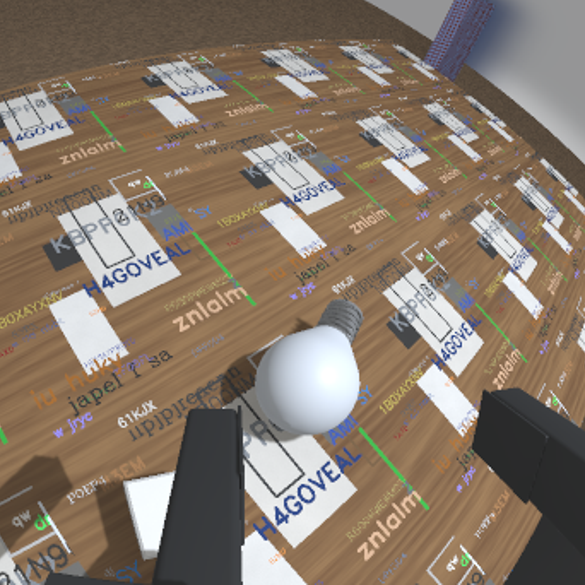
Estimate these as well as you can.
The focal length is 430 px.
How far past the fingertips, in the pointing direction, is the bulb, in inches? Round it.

4

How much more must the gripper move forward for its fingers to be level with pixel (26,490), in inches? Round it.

3

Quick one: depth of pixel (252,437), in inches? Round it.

9

